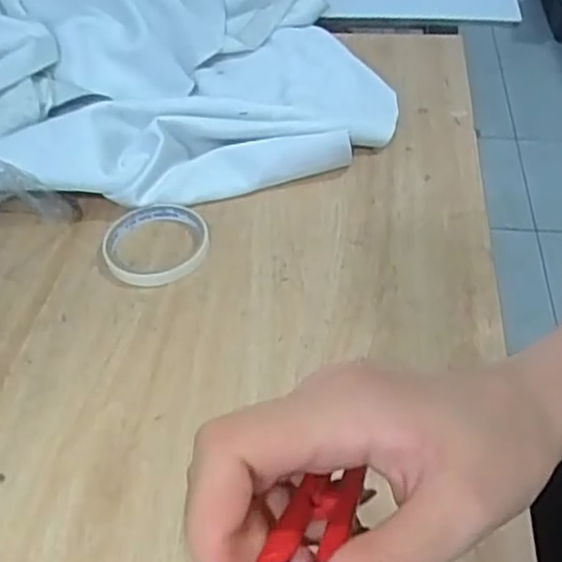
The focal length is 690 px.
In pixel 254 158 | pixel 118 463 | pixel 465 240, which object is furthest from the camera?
pixel 254 158

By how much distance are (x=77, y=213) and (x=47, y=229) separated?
0.03m

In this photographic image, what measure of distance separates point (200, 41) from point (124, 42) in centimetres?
9.3

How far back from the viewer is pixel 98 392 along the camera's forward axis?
1.656ft

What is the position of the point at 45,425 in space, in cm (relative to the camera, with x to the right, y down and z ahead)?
(-16.1, 9.9, 48.7)

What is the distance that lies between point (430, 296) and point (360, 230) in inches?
3.64

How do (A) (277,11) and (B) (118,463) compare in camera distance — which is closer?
(B) (118,463)

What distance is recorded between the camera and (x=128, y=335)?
53.8 cm

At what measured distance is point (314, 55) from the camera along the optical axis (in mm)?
796

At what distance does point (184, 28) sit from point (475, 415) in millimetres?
677

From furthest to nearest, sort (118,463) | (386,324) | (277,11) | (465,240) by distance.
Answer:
(277,11), (465,240), (386,324), (118,463)

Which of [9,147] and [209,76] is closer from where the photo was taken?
[9,147]

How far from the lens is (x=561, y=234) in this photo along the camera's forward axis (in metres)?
1.69

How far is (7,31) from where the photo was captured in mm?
702

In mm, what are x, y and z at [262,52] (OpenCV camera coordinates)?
(-22, -272, 807)

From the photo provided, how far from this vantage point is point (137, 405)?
1.623 ft

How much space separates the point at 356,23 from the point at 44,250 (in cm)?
50.3

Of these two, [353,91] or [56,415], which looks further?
[353,91]

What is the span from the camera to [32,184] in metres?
0.60

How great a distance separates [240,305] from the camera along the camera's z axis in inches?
21.88

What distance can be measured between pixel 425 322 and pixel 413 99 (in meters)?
0.30

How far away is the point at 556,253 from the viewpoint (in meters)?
1.66

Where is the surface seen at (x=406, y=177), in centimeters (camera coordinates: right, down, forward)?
(11.9, -9.8, 64.6)
